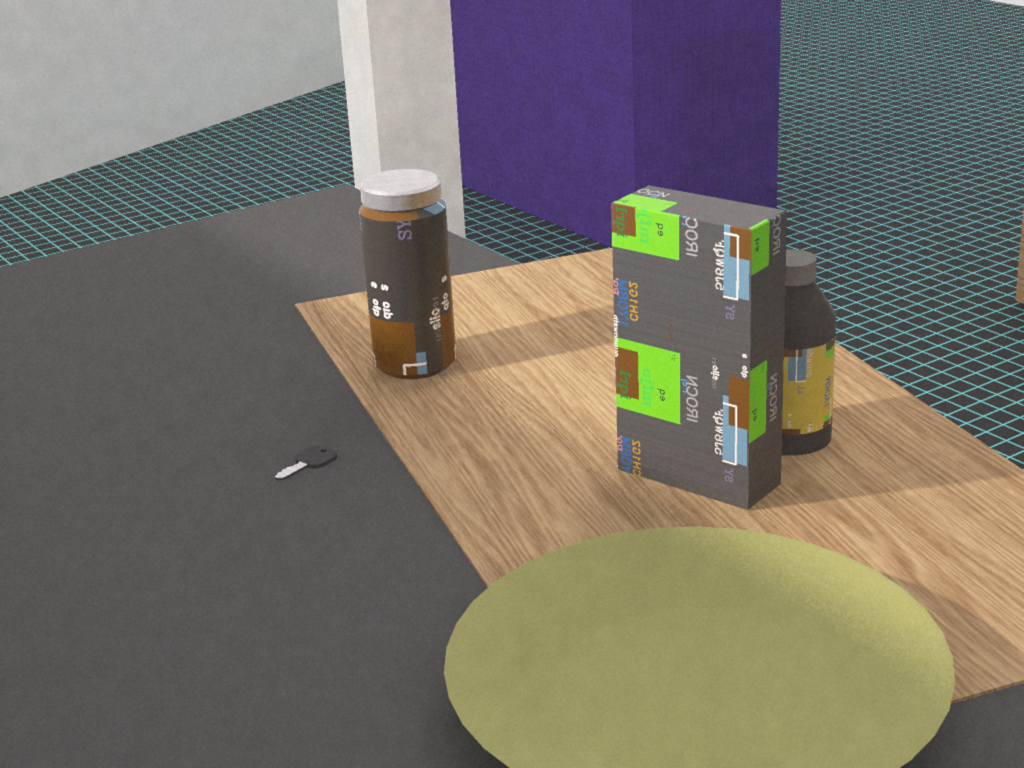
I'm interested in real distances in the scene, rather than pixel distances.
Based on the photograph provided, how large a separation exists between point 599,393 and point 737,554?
26.3 cm

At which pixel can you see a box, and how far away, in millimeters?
(699, 342), 932 millimeters

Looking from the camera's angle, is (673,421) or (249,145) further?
(249,145)

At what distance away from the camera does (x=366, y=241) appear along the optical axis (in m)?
1.12

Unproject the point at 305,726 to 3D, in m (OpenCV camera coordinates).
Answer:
(-0.102, 0.169, 0.787)

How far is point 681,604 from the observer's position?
0.86m

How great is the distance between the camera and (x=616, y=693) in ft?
2.59

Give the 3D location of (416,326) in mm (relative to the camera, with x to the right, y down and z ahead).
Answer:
(-68, -41, 1130)

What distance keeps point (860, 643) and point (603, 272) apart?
0.58 m

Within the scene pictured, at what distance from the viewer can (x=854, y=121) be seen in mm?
4799

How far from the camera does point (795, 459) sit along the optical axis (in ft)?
3.32

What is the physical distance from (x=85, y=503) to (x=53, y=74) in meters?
3.85

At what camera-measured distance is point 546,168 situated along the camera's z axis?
403.4 centimetres

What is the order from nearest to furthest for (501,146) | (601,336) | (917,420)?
1. (917,420)
2. (601,336)
3. (501,146)

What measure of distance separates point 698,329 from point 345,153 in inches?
154.96

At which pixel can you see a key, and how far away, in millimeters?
(309, 460), 1042 millimeters

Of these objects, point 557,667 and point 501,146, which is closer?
point 557,667

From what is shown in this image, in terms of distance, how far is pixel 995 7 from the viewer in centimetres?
612.9

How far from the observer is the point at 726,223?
0.89 m
